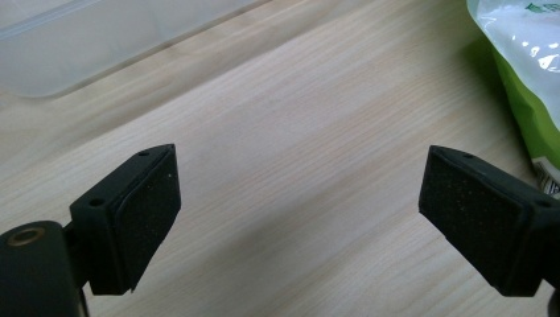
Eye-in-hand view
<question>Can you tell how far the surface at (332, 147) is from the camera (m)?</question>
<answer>Around 0.155 metres.</answer>
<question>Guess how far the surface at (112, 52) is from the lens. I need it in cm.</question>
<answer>Around 14.2 centimetres.</answer>
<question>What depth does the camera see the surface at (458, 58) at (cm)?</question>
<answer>Around 18.0 centimetres.</answer>
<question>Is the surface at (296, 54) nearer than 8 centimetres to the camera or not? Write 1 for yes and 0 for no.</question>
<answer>0</answer>
